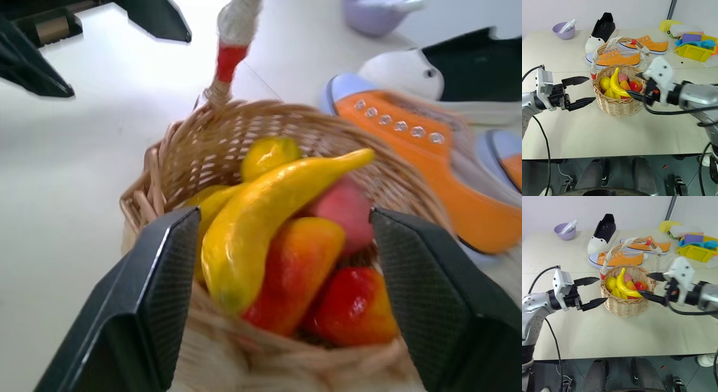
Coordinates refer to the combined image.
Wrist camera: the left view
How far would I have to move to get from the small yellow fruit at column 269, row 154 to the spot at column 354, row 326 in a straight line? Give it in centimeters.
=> ~13.0 centimeters
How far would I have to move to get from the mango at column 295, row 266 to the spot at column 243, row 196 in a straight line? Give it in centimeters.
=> ~5.3 centimeters
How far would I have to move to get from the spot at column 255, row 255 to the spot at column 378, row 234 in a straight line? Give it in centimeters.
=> ~7.5 centimeters
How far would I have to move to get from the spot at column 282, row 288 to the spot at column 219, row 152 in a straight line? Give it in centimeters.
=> ~11.5 centimeters
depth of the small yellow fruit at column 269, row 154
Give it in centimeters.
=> ~24.2 centimeters
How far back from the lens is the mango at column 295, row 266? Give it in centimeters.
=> ~19.3 centimeters
